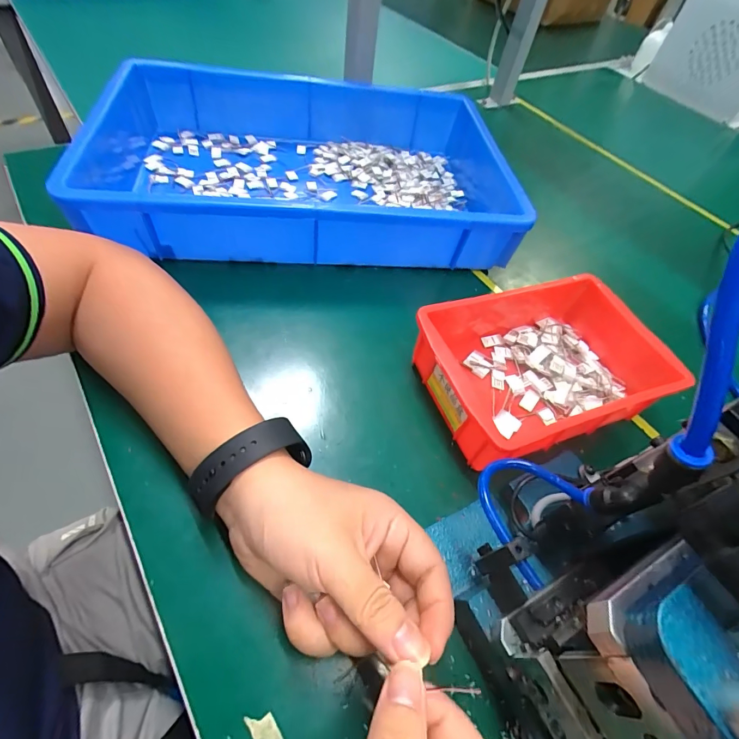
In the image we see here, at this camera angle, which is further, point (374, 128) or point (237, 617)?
point (374, 128)

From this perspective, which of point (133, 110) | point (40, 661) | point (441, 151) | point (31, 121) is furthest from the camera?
point (31, 121)

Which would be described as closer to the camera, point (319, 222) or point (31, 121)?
point (319, 222)

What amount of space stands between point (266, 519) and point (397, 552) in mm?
73

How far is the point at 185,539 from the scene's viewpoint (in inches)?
10.20

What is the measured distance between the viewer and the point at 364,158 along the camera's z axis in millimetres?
532

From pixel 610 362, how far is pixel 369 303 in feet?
0.786

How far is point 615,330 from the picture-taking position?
1.236 feet

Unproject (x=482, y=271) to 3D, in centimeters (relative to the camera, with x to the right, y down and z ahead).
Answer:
(12.9, -11.3, 45.7)

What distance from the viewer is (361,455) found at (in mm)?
303

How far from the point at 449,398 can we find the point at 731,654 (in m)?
0.227

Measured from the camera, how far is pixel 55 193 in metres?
0.316

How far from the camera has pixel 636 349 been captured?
366 mm

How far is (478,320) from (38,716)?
1.521 ft

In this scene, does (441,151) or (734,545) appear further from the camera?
(441,151)

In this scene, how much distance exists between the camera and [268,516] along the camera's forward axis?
0.209 meters

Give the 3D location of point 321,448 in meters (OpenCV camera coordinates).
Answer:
(-0.037, 0.060, 0.303)

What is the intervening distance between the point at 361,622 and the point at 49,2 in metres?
1.150

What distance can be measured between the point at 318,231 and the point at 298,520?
0.268m

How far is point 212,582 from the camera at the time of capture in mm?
250

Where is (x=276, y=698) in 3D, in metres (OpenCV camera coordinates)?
(-0.051, 0.181, 0.220)

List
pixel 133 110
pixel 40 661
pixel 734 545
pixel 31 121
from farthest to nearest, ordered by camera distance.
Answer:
pixel 31 121 > pixel 133 110 > pixel 40 661 > pixel 734 545

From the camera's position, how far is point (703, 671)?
0.101 metres
